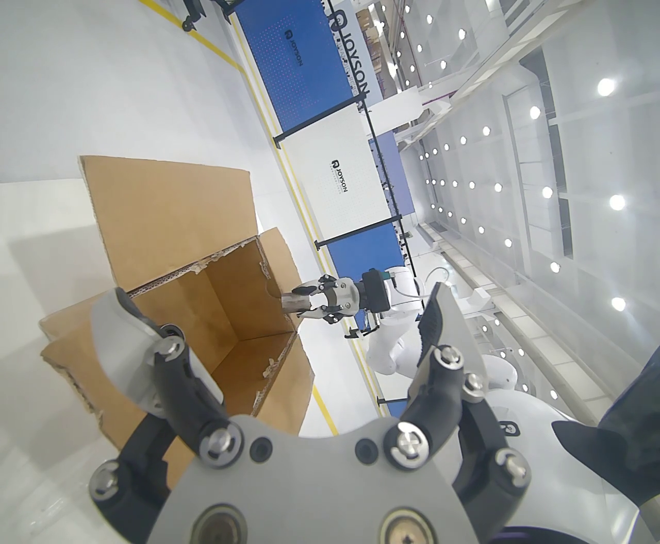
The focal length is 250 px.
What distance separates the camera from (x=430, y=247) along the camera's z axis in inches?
289.59

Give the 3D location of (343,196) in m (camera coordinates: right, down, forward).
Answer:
(0.337, -0.971, 2.967)

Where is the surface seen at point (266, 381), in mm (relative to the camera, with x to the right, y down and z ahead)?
(-81, 175, 410)

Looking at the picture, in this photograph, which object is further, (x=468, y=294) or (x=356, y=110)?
(x=468, y=294)

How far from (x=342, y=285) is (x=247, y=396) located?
25.1 cm

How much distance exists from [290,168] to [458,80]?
188.47 inches

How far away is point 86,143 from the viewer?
0.935 m

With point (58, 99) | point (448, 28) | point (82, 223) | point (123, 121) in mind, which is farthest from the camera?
point (448, 28)

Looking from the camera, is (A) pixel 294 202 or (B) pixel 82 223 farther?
(A) pixel 294 202

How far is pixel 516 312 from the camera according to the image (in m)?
5.811

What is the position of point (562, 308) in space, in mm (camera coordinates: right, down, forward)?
(5147, 667, 4841)

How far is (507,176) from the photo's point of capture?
17.625 ft

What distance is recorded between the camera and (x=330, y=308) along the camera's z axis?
0.454m

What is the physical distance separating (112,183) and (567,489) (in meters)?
0.658

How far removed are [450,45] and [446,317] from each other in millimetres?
7608

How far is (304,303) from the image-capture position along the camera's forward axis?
43.3 centimetres

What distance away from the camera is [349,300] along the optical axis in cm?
46.9

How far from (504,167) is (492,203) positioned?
38.54 inches

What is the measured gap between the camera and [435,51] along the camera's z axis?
17.766ft

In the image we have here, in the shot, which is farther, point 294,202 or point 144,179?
point 294,202

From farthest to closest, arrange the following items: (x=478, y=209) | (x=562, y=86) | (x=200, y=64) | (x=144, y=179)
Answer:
(x=478, y=209)
(x=562, y=86)
(x=200, y=64)
(x=144, y=179)

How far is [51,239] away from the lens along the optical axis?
0.290 meters

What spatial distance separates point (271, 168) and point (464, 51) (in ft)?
17.739
